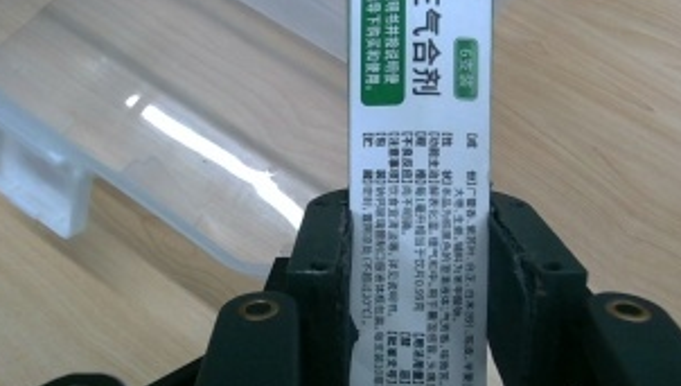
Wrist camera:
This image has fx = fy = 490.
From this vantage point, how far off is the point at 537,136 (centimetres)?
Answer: 35.5 cm
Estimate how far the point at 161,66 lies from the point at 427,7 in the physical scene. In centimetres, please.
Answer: 33.1 cm
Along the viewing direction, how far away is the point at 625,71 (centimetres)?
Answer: 37.4 cm
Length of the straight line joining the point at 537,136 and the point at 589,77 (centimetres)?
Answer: 7.2 cm
